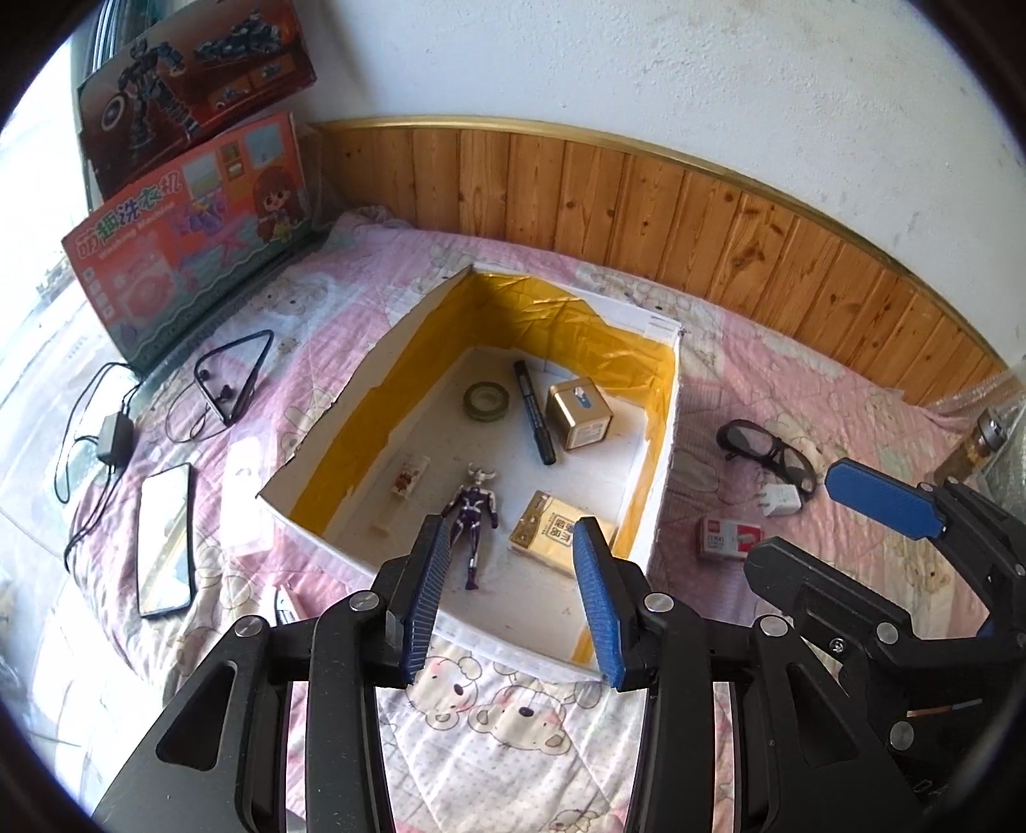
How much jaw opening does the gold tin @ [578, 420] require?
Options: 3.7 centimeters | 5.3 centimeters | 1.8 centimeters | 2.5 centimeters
5.3 centimeters
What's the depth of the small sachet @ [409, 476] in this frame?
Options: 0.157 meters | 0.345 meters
0.345 meters
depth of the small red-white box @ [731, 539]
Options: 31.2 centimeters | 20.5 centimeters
31.2 centimeters
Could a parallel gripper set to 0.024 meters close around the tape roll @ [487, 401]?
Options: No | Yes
No
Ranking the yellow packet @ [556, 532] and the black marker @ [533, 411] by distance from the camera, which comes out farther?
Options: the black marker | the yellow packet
the black marker
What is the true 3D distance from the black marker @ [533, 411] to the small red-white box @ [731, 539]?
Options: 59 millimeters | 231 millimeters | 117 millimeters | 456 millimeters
231 millimeters
